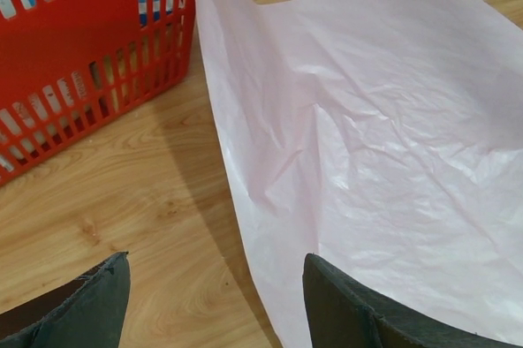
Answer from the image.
How far is the paper located at (400, 110) beyond where the jaws currently end, along the gripper axis?
A) 17 cm B) 32 cm
Answer: B)
Is the target, the paper located at (400, 110), left or right of where the fingers are?
A) right B) left
Answer: A)
